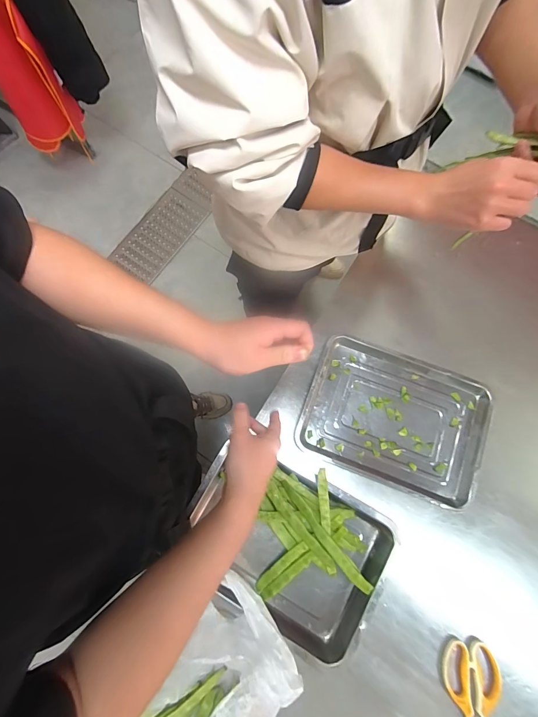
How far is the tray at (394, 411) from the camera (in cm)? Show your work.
Edges: (309, 386), (482, 452)
Actual size ≈ 36.6 cm
Apparent size = √((482 − 309)² + (452 − 386)²) = 185 px
Focal length ≈ 340 px
Depth = focal length × actual size / apparent size = 340 × 36.6 / 185 = 67.3 cm
